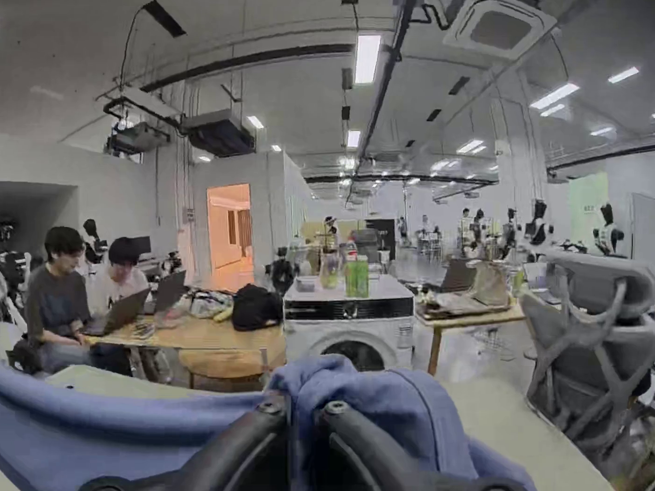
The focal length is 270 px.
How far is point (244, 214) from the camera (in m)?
6.561
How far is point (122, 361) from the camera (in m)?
1.295
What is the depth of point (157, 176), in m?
5.392
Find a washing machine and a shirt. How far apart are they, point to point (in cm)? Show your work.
Washing machine: at (369, 329), depth ≈ 112.3 cm
Shirt: at (67, 299), depth ≈ 121.5 cm
Difference in the image plane ≈ 172.8 cm
Depth difference = 121.5 - 112.3 = 9.2 cm
Straight-line distance = √(difference in the image plane² + depth difference²) = √(172.8² + 9.2²) = 173.0 cm
